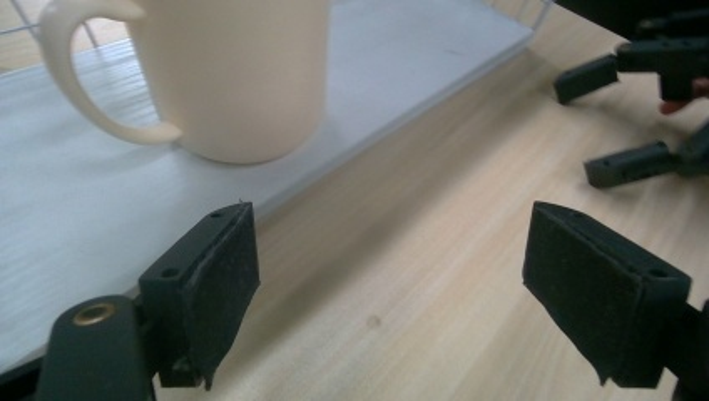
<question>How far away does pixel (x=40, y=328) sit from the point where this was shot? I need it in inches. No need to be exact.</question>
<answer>5 inches, roughly.</answer>
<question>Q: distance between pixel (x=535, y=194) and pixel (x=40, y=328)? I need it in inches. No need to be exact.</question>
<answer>About 10 inches.</answer>
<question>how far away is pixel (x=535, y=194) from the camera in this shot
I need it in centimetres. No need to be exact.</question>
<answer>The depth is 22 centimetres.</answer>
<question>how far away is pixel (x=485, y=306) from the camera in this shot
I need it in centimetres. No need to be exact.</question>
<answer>Close to 17 centimetres.</answer>
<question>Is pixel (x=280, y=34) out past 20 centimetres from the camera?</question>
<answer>No</answer>
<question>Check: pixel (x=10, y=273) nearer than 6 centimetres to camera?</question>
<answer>No</answer>
